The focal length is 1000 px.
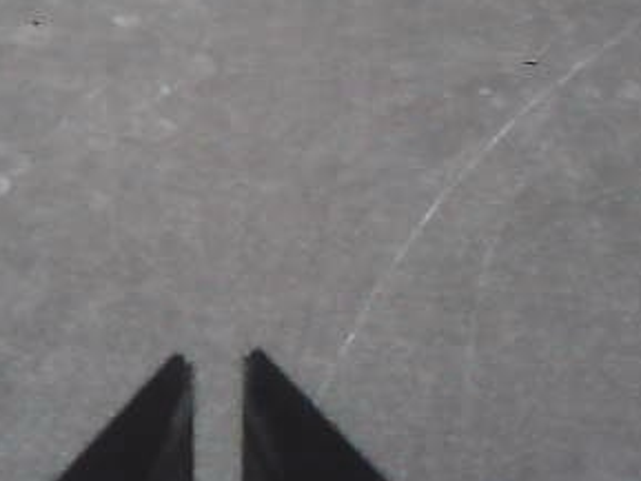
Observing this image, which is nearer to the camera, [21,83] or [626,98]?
[21,83]

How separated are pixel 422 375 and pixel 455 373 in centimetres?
1.0

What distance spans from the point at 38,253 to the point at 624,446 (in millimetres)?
180

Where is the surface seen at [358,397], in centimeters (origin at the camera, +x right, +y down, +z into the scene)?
(1.0, 4.4, 28.9)

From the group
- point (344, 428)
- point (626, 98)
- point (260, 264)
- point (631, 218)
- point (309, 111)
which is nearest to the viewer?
point (344, 428)

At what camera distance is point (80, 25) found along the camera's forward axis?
439 millimetres

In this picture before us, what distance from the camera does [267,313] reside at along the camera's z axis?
0.309 meters

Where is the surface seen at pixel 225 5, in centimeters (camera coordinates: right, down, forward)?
(-4.6, -11.4, 47.5)

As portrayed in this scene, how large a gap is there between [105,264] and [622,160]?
0.212 meters

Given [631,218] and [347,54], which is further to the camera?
[347,54]

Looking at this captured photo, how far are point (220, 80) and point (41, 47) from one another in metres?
0.080

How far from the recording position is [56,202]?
33.6 centimetres

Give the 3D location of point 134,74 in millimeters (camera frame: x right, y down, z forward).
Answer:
(-78, -70, 411)

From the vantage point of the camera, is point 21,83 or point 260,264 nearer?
point 260,264

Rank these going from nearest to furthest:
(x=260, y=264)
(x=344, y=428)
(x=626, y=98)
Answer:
1. (x=344, y=428)
2. (x=260, y=264)
3. (x=626, y=98)

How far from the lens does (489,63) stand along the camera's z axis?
18.13 inches

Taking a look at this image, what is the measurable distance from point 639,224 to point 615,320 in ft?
0.191

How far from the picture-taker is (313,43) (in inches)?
17.90

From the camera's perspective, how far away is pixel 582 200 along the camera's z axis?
38.3 cm

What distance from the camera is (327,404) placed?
0.285 metres

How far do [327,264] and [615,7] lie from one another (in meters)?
0.277

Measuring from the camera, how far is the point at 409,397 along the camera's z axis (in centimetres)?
29.2

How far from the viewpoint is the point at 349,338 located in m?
0.307
